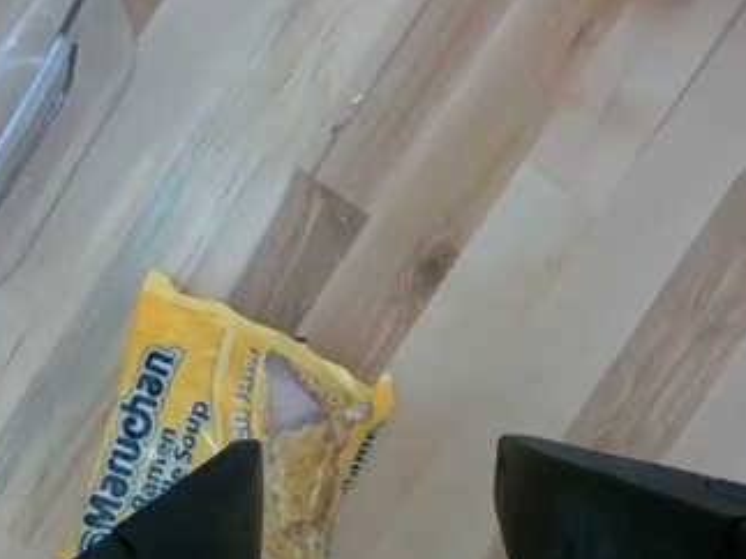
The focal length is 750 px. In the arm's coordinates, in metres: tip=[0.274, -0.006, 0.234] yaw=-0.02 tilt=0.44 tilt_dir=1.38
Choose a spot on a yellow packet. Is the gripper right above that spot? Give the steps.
Yellow packet: pixel (296, 483)
Going straight down, the gripper lands at: (298, 433)
Offset right in the image ≈ -0.001 m
Offset up in the image ≈ -0.021 m
Image right, in the arm's axes = (cos(yaw), sin(yaw)) = (cos(-0.02), sin(-0.02)) = (1.000, -0.020)
Image up, in the arm's axes = (-sin(yaw), cos(yaw)) = (0.020, 1.000)
Move = offset right × image right + offset up × image up = -0.001 × (1.000, -0.020) + (-0.021) × (0.020, 1.000) = (-0.001, -0.021) m
New position = tip + move = (0.274, -0.006) + (-0.001, -0.021) = (0.273, -0.027) m
Length of the move = √((-0.001)² + (-0.021)²) = 0.021 m
Lined up (within 0.02 m)? 0.021 ≥ 0.02, so no
